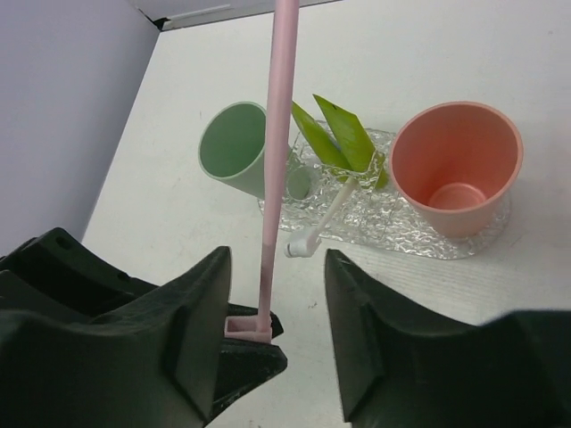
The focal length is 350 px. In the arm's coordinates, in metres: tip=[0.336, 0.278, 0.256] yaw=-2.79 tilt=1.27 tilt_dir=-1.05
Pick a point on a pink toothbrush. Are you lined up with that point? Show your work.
Pink toothbrush: pixel (254, 329)
Where the gripper would land, going straight down: (276, 256)
Gap right in the picture ≈ -0.023 m
Gap up in the picture ≈ -0.028 m
Picture right, in the arm's axes = (cos(yaw), sin(yaw)) = (cos(-2.79), sin(-2.79)) = (-0.939, -0.344)
Picture up, in the arm's axes = (-sin(yaw), cos(yaw)) = (0.344, -0.939)
Move = gap right × picture right + gap up × picture up = -0.023 × (-0.939, -0.344) + (-0.028) × (0.344, -0.939) = (0.012, 0.034) m
New position = tip + move = (0.336, 0.278) + (0.012, 0.034) = (0.348, 0.312) m
Distance to move = √(0.012² + 0.034²) = 0.036 m
Lined up (within 0.02 m)? 0.036 ≥ 0.02, so no
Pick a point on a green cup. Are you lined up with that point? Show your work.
Green cup: pixel (233, 142)
Where the gripper would land, going straight down: (276, 256)
Gap right in the picture ≈ -0.145 m
Gap up in the picture ≈ 0.183 m
Picture right, in the arm's axes = (cos(yaw), sin(yaw)) = (cos(-2.79), sin(-2.79)) = (-0.939, -0.344)
Picture up, in the arm's axes = (-sin(yaw), cos(yaw)) = (0.344, -0.939)
Move = gap right × picture right + gap up × picture up = -0.145 × (-0.939, -0.344) + 0.183 × (0.344, -0.939) = (0.199, -0.122) m
New position = tip + move = (0.336, 0.278) + (0.199, -0.122) = (0.535, 0.156) m
Distance to move = √(0.199² + (-0.122)²) = 0.233 m
Lined up (within 0.02 m)? 0.233 ≥ 0.02, so no
